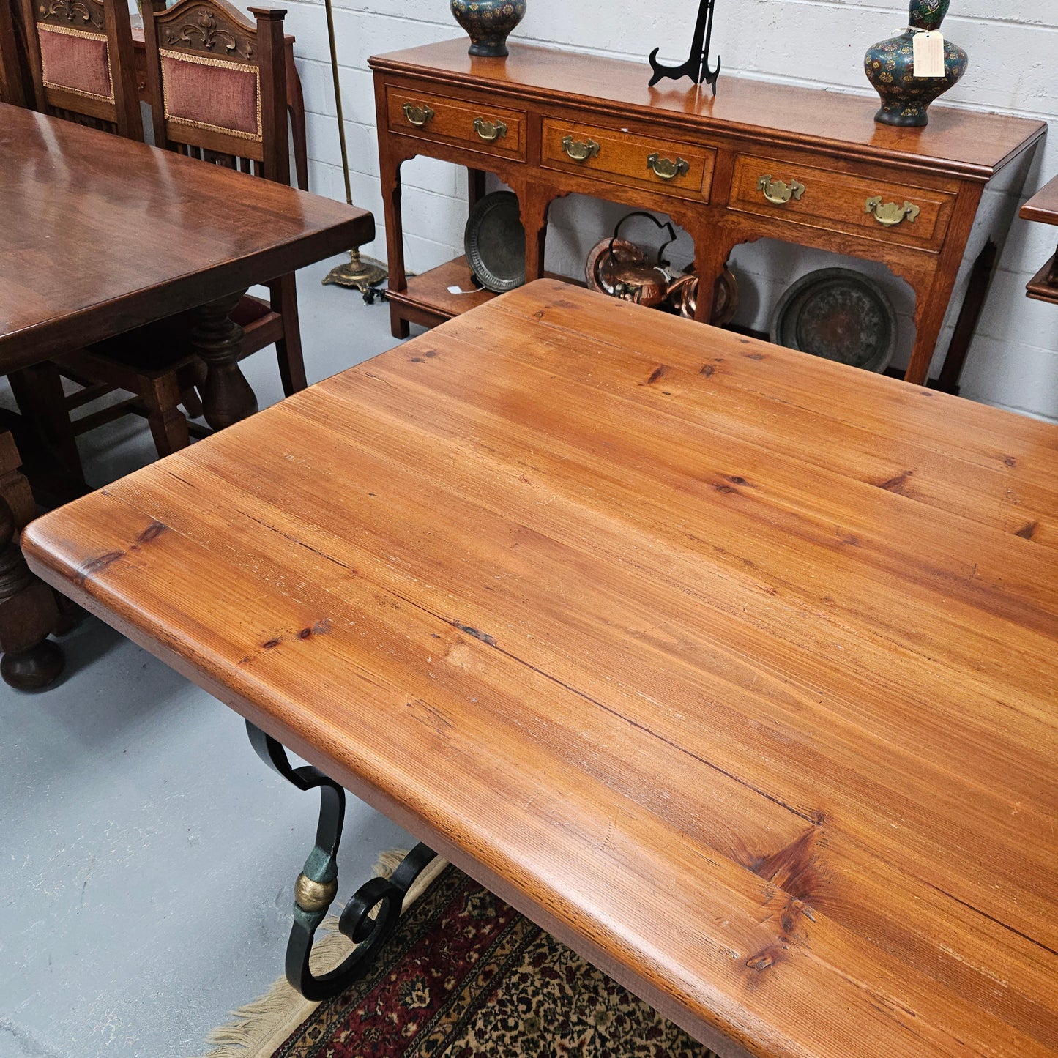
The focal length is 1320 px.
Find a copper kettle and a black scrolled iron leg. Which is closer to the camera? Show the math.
Copper kettle: at (630, 266), depth ≈ 378.6 cm
Black scrolled iron leg: at (327, 886), depth ≈ 220.4 cm
Compare the depths: 220.4 < 378.6
Closer: black scrolled iron leg
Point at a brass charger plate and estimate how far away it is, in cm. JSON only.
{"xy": [837, 318], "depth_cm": 359.1}
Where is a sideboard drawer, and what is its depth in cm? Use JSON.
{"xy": [840, 201], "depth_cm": 304.8}
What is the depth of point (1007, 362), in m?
3.537
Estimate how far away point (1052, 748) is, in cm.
177.4
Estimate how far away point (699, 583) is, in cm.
192.3
